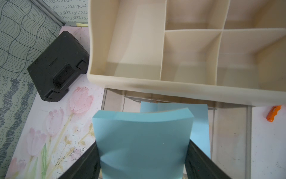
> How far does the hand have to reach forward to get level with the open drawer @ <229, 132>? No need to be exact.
15 centimetres
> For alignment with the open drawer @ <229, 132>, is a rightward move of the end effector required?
yes
